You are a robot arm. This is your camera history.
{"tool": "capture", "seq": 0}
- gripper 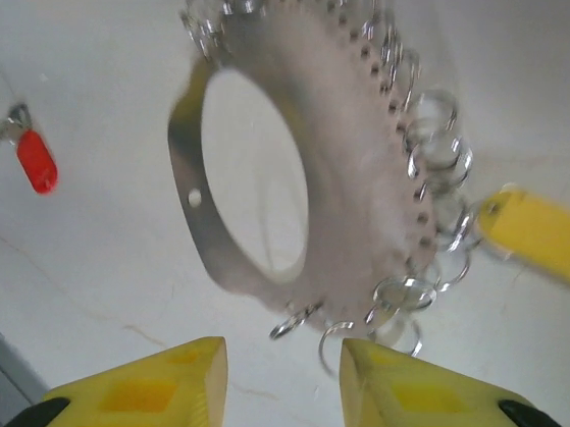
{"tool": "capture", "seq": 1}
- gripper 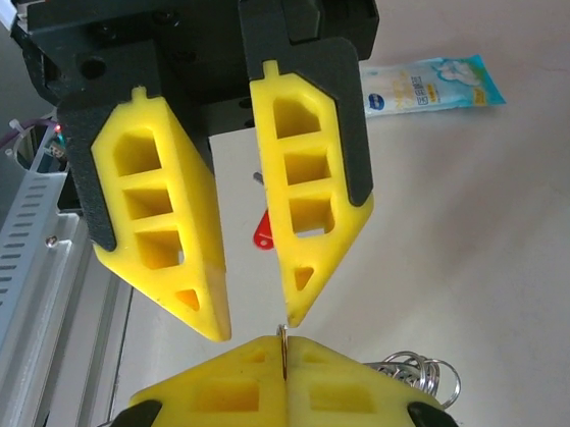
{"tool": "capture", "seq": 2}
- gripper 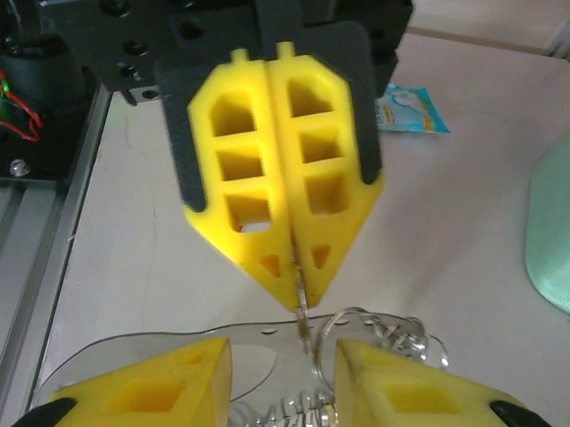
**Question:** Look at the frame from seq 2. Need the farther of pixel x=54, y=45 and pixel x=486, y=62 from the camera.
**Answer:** Pixel x=486, y=62

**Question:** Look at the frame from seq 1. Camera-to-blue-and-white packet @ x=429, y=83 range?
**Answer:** ~42.9 centimetres

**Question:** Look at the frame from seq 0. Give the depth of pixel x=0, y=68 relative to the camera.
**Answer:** ~28.5 centimetres

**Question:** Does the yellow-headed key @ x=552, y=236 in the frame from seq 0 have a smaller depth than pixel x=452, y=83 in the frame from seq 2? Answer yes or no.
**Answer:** Yes

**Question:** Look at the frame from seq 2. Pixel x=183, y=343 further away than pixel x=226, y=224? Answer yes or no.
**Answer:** Yes

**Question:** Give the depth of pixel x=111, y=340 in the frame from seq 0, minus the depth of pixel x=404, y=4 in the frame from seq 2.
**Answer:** 9.5 centimetres

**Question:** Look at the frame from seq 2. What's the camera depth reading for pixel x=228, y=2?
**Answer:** ~10.2 centimetres

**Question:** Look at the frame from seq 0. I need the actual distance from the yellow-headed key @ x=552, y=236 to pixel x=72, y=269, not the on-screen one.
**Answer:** ~24.4 centimetres

